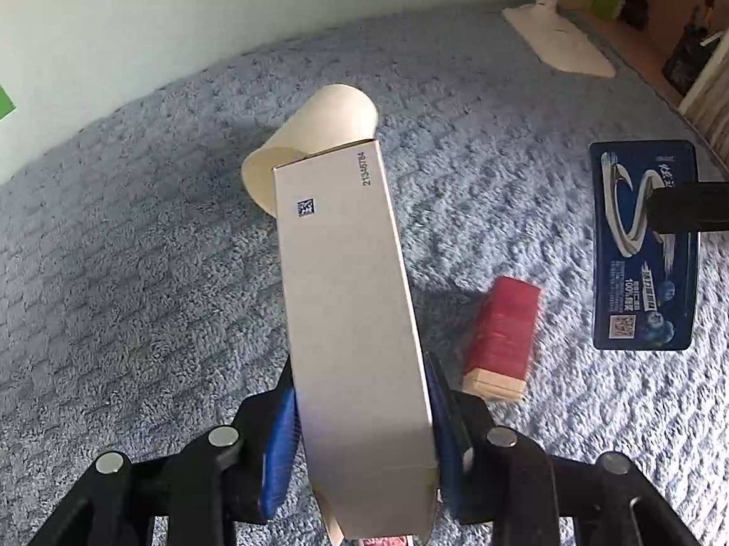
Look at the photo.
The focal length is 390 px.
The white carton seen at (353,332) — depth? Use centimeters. Approx. 9.9 centimeters
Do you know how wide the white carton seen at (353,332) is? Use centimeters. Approx. 3.3 centimeters
